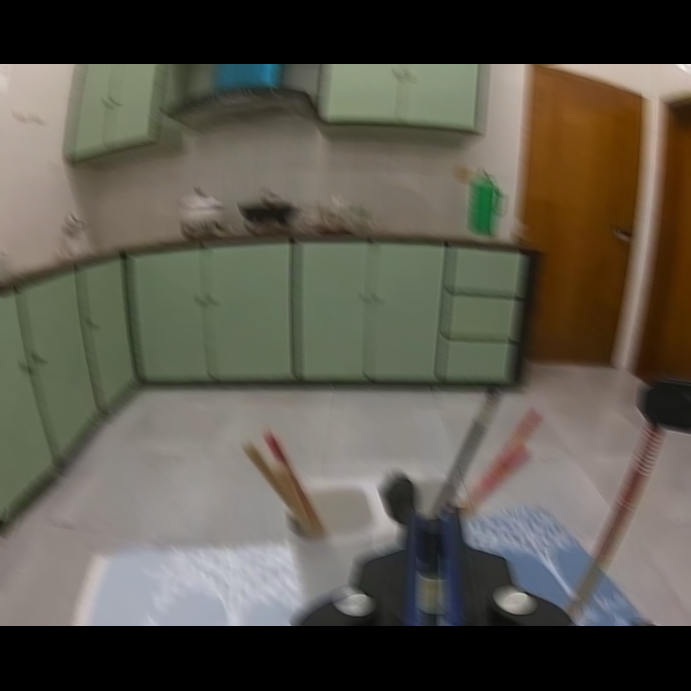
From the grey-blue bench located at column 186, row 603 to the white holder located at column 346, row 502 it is 0.21 meters.
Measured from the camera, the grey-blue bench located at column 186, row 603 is 0.35 meters away.
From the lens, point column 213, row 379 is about 2.22 meters away.
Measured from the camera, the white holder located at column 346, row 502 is 0.35 meters away.
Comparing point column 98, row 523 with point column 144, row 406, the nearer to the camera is point column 98, row 523.
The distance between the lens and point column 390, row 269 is 2.00 meters.
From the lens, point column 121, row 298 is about 2.03 meters away.
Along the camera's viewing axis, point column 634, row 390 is 2.19 meters out.
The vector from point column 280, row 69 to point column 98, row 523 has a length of 2.32 meters.
